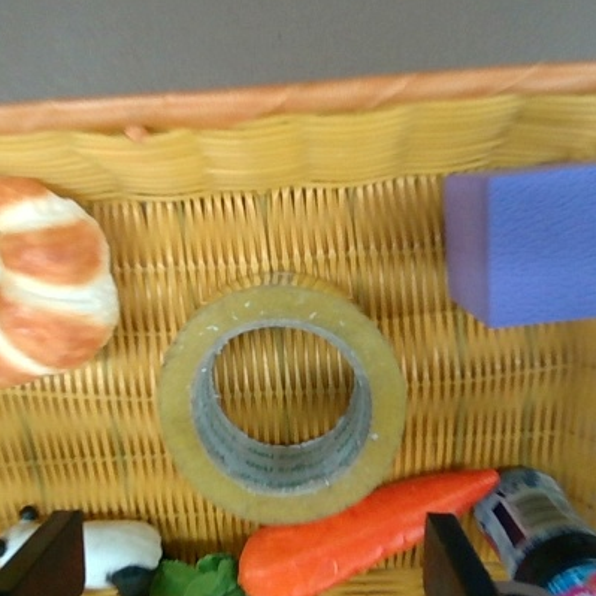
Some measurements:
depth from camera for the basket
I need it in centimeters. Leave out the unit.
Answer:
27.6
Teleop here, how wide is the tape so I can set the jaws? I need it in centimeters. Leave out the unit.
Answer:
11.0
